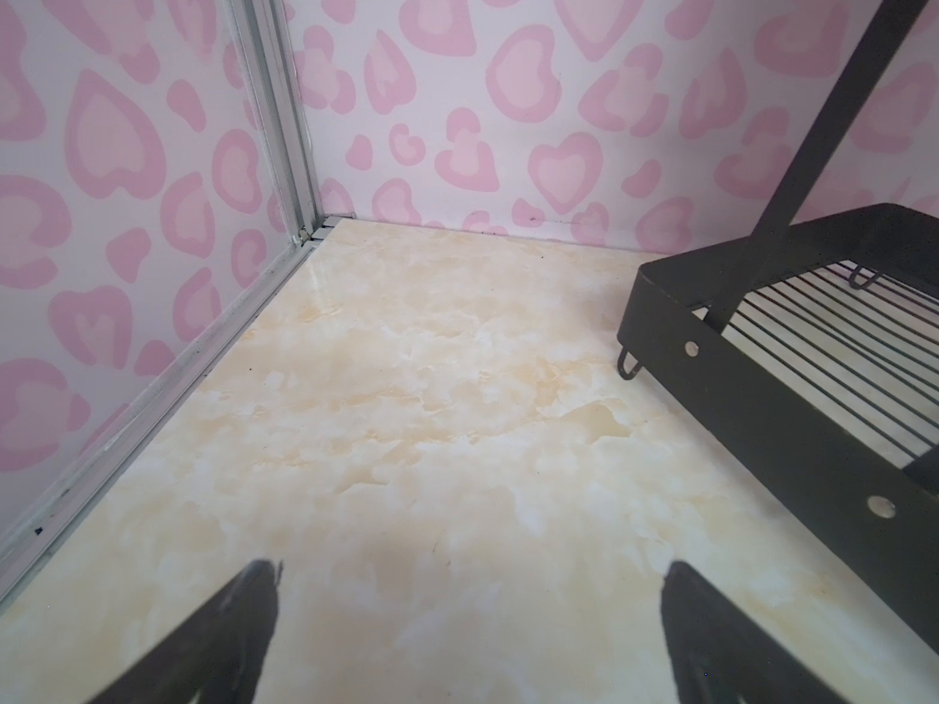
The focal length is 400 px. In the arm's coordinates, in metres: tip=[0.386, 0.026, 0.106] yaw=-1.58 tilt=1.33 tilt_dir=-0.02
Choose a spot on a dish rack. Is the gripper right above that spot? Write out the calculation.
Dish rack: pixel (849, 341)
Spot straight below the gripper: (456, 691)
Error right in the image ≈ 0.290 m
Error up in the image ≈ 0.195 m
Image right, in the arm's axes = (cos(yaw), sin(yaw)) = (cos(-1.58), sin(-1.58)) = (-0.009, -1.000)
Image up, in the arm's axes = (-sin(yaw), cos(yaw)) = (1.000, -0.009)
Move = error right × image right + error up × image up = 0.290 × (-0.009, -1.000) + 0.195 × (1.000, -0.009) = (0.192, -0.292) m
New position = tip + move = (0.386, 0.026) + (0.192, -0.292) = (0.578, -0.266) m
Distance to move = √(0.192² + (-0.292)²) = 0.349 m
Lined up (within 0.02 m)? 0.349 ≥ 0.02, so no
